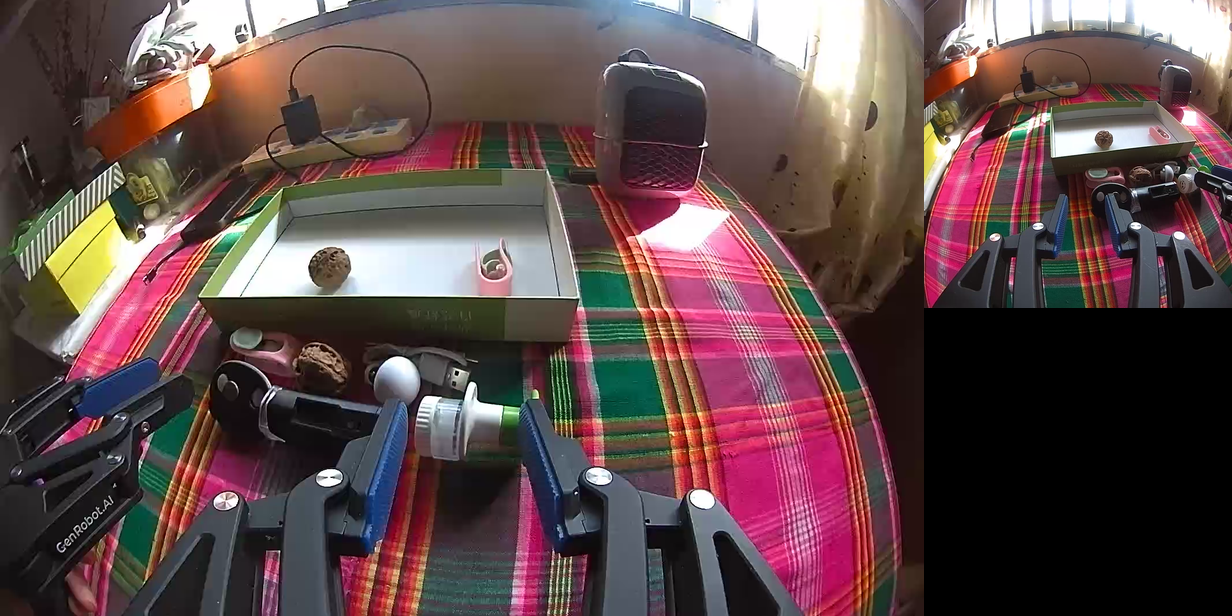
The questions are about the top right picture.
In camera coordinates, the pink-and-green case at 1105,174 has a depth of 16.7 cm.
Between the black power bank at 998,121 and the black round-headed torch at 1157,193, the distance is 35.1 cm.
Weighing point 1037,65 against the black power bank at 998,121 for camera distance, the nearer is the black power bank at 998,121.
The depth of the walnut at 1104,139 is 21.7 cm.
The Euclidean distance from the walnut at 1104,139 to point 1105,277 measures 18.3 cm.
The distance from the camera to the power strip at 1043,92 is 40.3 cm.
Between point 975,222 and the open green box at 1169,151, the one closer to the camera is point 975,222.
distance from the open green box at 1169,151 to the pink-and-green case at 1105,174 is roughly 11.7 cm
